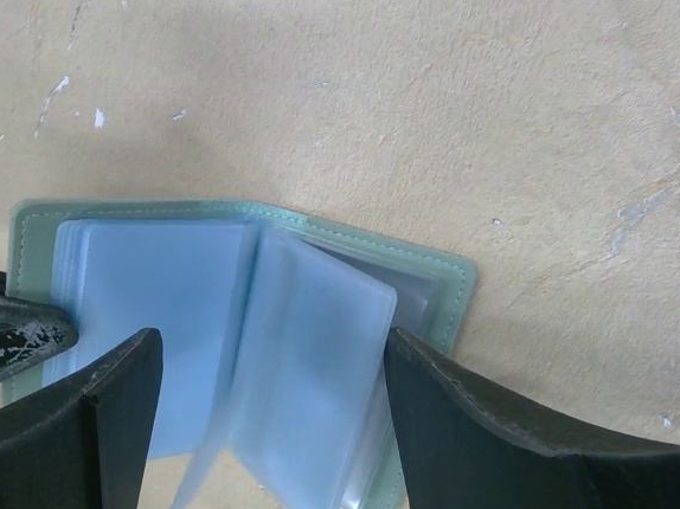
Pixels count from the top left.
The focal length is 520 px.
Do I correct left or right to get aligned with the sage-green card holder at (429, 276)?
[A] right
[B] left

[A]

